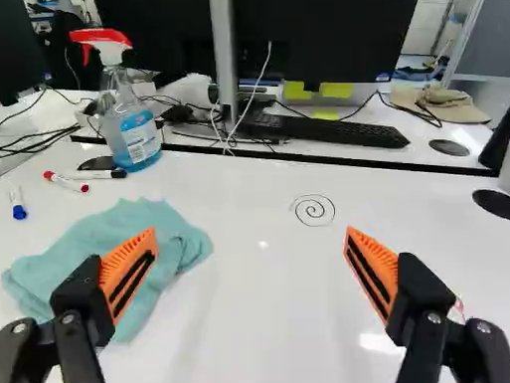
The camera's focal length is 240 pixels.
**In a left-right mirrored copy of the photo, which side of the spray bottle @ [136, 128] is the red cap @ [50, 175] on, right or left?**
right

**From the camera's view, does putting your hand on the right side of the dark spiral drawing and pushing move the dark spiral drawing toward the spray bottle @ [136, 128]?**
yes

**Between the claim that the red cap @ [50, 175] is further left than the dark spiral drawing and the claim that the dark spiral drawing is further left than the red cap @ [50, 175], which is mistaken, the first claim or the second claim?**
the second claim

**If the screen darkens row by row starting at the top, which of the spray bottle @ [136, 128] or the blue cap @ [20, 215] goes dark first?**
the spray bottle

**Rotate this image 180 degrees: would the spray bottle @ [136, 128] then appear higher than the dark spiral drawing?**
no

